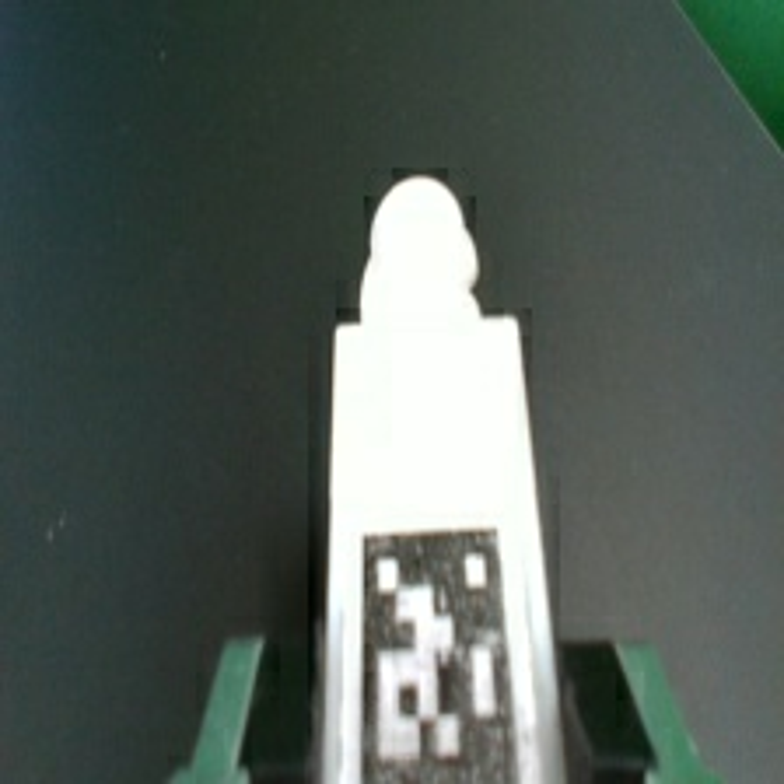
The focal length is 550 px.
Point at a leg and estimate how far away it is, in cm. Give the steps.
Position in the image: (428, 491)
Endpoints: (330, 479), (533, 479)
Apparent size = 533 - 330 = 203 px
Actual size ~ 2.9 cm
Depth = focal length * actual size / apparent size = 550 * 2.9 / 203 = 7.9 cm
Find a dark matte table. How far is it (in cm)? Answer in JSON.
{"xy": [141, 316], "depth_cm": 13.1}
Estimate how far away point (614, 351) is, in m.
0.128
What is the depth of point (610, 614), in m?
0.107
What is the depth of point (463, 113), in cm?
15.5
